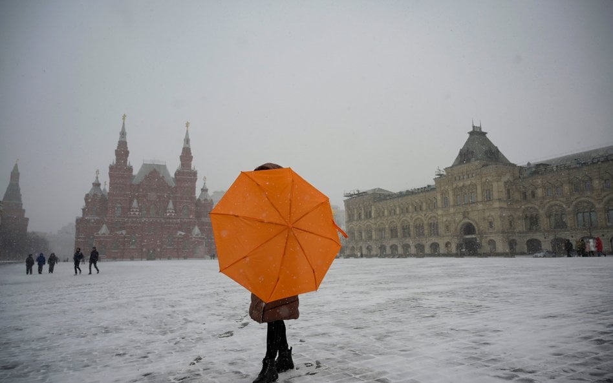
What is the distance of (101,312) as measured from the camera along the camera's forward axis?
7.39 metres

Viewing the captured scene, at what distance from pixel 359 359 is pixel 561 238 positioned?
1863 inches

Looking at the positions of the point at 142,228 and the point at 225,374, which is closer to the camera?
the point at 225,374

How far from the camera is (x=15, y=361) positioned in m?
4.19

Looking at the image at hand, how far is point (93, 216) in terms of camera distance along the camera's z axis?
63625mm

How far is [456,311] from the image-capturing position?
21.0ft

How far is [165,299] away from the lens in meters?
9.35

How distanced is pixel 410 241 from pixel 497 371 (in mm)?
57828

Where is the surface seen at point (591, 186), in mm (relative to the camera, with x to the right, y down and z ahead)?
(32480, -590, 38562)

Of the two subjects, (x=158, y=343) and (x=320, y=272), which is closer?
(x=320, y=272)

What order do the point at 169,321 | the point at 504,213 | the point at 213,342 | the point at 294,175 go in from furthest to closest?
the point at 504,213
the point at 169,321
the point at 213,342
the point at 294,175

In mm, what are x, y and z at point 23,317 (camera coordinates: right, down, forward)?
(-5895, 2627, 7047)

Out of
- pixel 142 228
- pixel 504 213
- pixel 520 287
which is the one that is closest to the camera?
pixel 520 287

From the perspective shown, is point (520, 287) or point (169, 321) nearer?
point (169, 321)

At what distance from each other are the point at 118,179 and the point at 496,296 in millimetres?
70219

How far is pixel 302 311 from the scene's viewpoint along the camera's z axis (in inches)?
278

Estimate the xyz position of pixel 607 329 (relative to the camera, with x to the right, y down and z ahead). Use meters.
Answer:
(4.16, 1.91, 4.67)

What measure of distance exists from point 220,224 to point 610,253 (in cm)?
4554

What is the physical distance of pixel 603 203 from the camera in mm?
37125

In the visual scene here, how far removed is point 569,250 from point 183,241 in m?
59.1

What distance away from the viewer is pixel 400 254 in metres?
56.6

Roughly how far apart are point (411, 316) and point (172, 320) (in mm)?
4493

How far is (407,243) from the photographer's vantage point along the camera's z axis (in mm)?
59781
